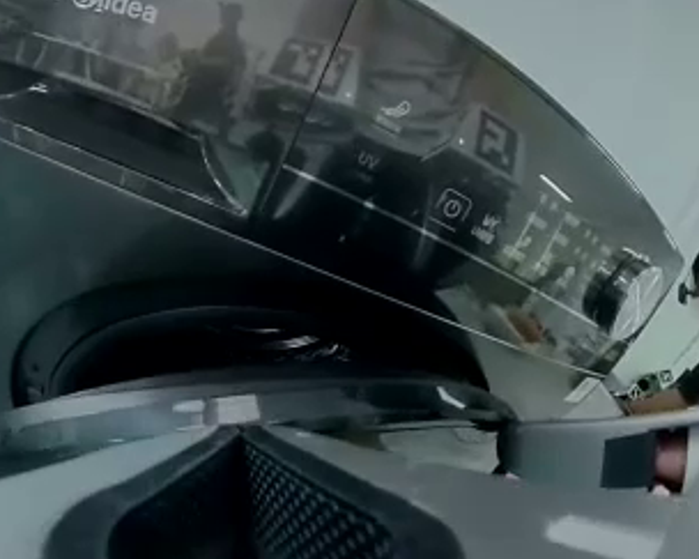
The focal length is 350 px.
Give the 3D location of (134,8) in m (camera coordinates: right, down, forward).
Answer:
(-0.083, -0.119, 0.104)

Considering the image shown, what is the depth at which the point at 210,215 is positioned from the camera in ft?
0.524

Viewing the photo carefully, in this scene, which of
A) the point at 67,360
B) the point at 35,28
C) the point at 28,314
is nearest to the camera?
the point at 35,28

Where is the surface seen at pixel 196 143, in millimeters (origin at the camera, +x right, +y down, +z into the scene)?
(-67, -63, 141)

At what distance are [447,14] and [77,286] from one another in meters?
0.248

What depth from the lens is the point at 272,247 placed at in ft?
0.574

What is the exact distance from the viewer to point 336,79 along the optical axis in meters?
0.139

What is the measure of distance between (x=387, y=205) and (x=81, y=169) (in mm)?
157

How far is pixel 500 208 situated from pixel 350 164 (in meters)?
0.086

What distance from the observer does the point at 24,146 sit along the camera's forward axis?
0.395 feet

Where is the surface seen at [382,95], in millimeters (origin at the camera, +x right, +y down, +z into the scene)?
(18, -80, 147)

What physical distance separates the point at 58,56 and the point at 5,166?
0.074 m

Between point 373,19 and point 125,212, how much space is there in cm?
15.1

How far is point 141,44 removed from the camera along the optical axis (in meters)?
0.113

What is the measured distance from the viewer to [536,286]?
0.744 feet

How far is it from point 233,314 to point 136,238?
0.073 metres

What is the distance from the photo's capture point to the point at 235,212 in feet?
0.530

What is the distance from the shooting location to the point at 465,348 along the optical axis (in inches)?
9.52

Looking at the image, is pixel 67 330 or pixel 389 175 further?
pixel 67 330

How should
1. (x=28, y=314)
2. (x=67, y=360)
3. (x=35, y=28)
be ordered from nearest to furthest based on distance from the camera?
1. (x=35, y=28)
2. (x=28, y=314)
3. (x=67, y=360)

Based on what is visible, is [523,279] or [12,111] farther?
[523,279]

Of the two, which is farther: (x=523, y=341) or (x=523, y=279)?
(x=523, y=341)

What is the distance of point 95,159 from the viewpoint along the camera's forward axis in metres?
0.133
